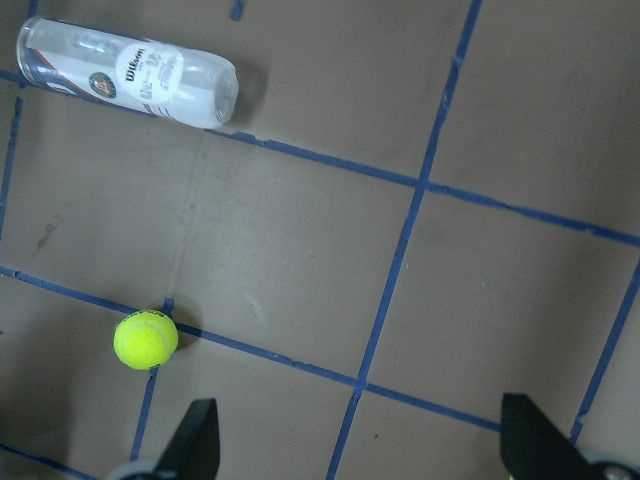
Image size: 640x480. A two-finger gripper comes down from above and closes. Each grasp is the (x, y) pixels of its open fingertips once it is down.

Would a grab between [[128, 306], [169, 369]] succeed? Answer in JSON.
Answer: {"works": true}

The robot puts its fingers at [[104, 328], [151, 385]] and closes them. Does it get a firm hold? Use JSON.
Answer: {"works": false, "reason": "slips"}

